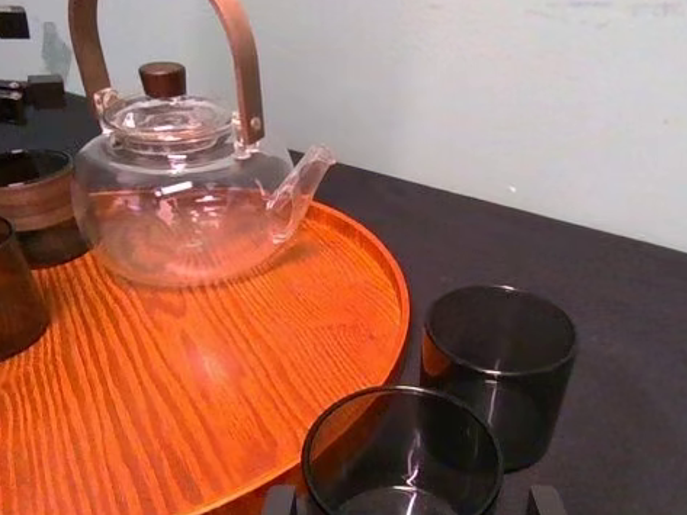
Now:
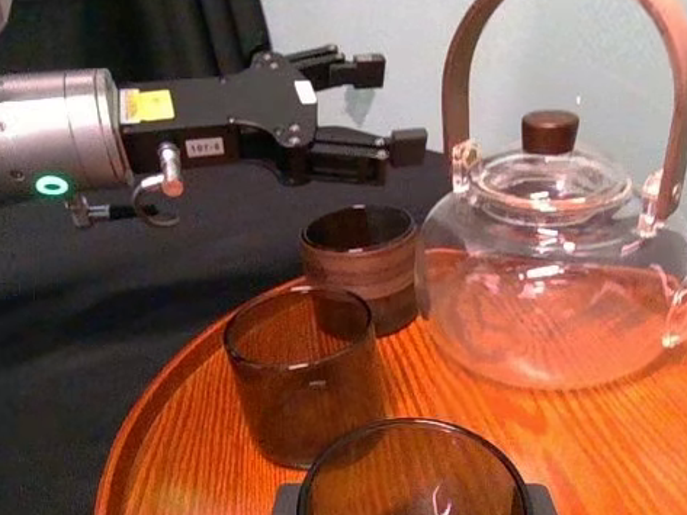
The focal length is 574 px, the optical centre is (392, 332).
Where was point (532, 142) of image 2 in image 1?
[150, 87]
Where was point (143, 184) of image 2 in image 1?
out of view
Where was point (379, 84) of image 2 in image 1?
[26, 36]
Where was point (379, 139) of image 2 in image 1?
[13, 83]
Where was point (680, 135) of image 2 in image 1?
[244, 80]
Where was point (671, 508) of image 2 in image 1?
[264, 349]
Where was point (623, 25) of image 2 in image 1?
out of view
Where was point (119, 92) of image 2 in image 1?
out of view
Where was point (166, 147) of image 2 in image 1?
out of view
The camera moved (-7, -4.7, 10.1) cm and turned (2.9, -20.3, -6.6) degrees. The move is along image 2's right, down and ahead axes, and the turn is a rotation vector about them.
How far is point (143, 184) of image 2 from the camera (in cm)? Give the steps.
Match in image 1: out of view, so can't triangulate
Estimated depth ≈ 28.6 cm
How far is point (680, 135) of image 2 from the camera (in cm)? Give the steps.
Match in image 1: (244, 80)
Lens distortion: small
Without the rotation = (244, 80) rotated by (-2.9, 20.3, 6.6) degrees = (478, 115)
Shift in x = 478 - 680 = -202 px
Pixels from centre = 478 - 392 = 86 px
Depth = (focal length · move right - pixels from centre · move ahead) / shift = (574 · (-7) - 86 · 10.1) / (-202) = (-4018 - 868.6) / (-202) = -4886.6 / (-202) = 24.2 cm
